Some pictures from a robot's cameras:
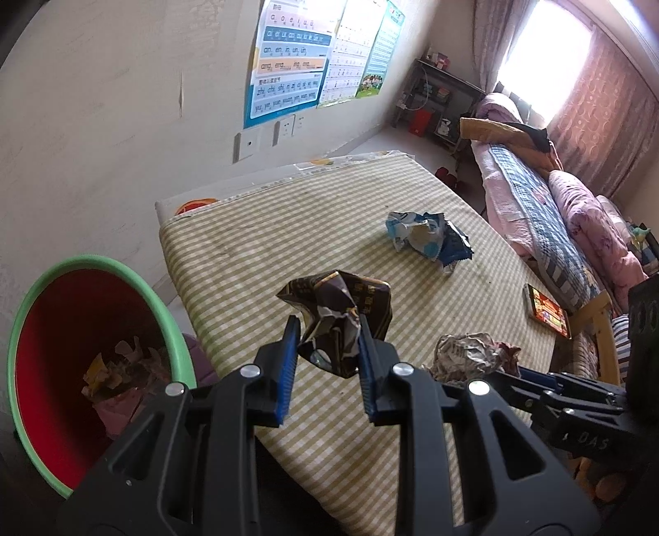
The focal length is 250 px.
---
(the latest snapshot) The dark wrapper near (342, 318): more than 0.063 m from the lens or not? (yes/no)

Yes

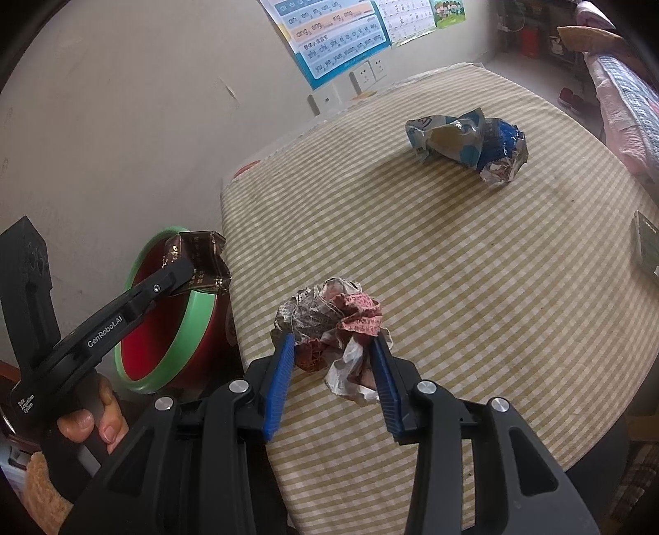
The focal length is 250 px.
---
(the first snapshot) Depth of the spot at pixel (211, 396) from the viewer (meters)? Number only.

0.069

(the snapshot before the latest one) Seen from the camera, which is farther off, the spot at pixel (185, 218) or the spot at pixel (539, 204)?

spot at pixel (539, 204)

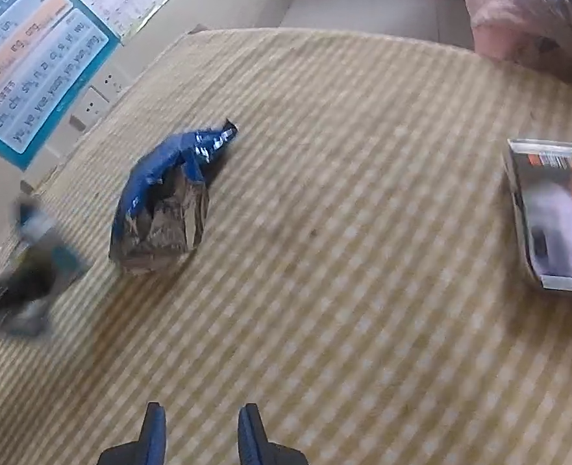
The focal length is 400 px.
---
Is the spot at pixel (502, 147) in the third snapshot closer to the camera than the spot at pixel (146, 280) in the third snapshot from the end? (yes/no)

Yes

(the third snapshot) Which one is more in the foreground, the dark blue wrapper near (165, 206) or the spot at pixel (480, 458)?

spot at pixel (480, 458)

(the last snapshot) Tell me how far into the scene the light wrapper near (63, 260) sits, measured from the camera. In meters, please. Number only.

0.194

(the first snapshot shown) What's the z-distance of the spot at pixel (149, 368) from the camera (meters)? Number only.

0.260

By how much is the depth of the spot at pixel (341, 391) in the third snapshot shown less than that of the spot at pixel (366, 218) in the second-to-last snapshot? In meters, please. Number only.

0.091

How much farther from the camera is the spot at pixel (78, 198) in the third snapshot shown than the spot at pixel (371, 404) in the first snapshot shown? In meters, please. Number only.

0.256

